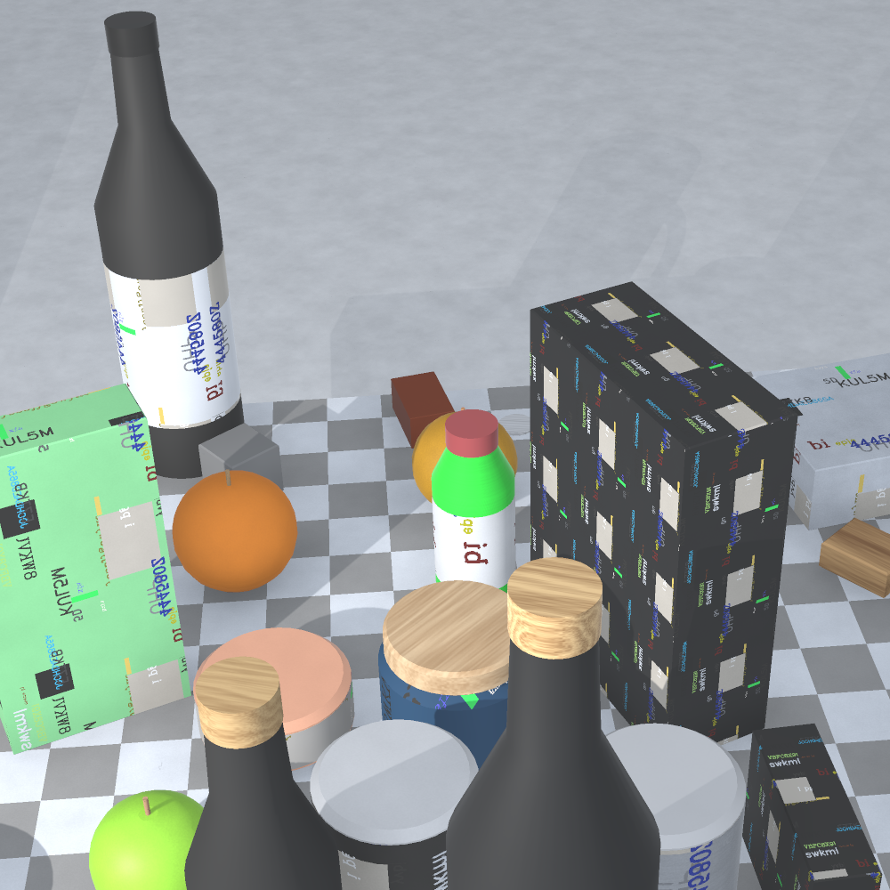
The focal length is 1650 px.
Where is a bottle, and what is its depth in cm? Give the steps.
Location: (165, 262)
Edges: (102, 254), (221, 234)
Size in pixels = √((221 - 102)² + (254 - 234)²) = 121 px
True size ≈ 7.4 cm
Depth = focal length × true size / size in pixels = 1650 × 7.4 / 121 = 100.9 cm
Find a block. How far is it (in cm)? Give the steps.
Location: (418, 402)
Edges: (397, 415), (445, 393)
Size in pixels = √((445 - 397)² + (415 - 393)²) = 53 px
True size ≈ 3.6 cm
Depth = focal length × true size / size in pixels = 1650 × 3.6 / 53 = 112.1 cm
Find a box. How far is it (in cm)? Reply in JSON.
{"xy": [802, 817], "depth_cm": 73.7}
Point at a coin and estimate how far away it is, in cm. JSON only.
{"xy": [516, 424], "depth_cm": 113.6}
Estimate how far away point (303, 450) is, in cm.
112.0
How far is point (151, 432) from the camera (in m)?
1.082
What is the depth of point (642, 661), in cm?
85.5
